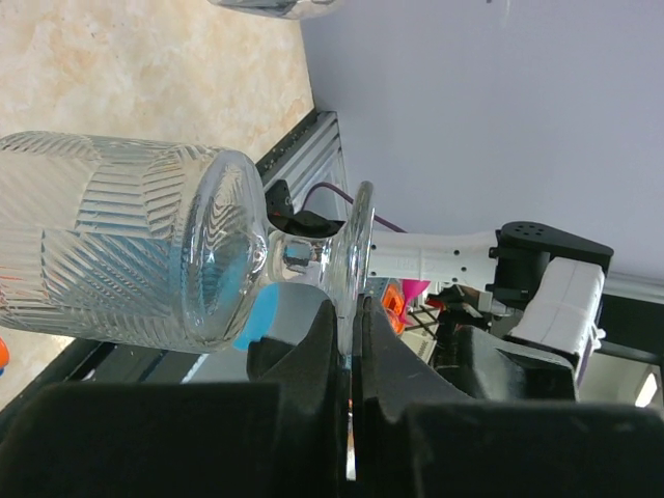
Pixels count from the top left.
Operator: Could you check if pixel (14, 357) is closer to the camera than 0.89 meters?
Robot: yes
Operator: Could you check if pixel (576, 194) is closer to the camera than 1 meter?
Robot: yes
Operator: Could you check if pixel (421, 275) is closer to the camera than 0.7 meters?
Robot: yes
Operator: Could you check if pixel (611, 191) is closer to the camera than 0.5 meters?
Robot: no
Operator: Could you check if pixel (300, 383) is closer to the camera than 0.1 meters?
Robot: yes
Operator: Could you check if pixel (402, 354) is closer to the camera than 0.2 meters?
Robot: yes
